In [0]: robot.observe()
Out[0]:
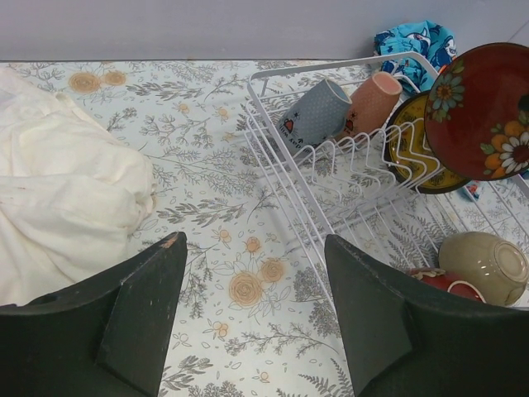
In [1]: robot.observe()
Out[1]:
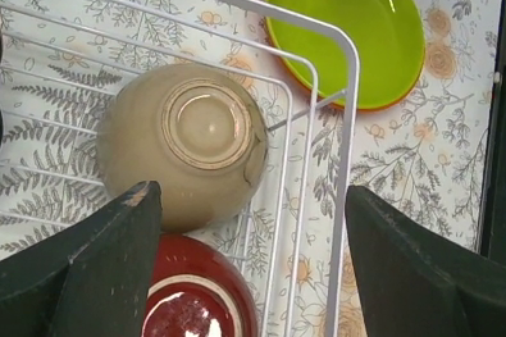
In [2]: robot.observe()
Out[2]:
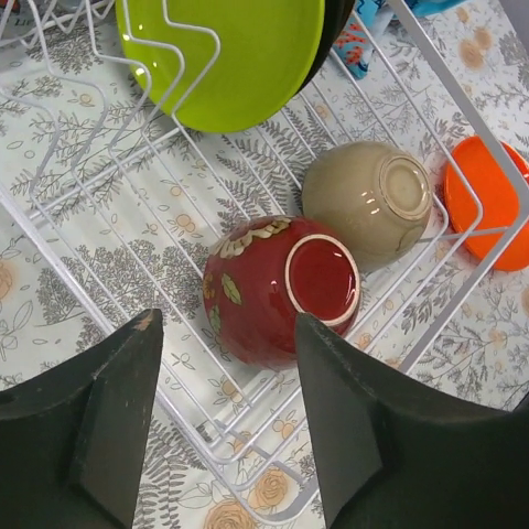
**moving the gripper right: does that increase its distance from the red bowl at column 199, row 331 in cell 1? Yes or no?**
yes

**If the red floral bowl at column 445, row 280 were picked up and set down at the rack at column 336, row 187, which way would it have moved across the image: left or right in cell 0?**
left

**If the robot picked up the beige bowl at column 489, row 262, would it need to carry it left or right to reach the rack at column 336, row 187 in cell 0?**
left

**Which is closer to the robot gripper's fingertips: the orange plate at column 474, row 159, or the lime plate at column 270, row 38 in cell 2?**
the lime plate

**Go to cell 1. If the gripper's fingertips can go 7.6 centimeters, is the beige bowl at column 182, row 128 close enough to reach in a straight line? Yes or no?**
no

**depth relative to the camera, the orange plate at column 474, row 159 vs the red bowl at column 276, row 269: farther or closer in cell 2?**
farther

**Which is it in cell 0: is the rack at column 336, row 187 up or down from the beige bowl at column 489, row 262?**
up

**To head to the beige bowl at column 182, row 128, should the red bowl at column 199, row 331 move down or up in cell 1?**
up

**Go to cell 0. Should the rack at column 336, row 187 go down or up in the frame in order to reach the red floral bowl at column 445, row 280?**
down

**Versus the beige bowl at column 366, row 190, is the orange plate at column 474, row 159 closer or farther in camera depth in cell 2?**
farther

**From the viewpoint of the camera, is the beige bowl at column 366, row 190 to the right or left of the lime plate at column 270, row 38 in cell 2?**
right

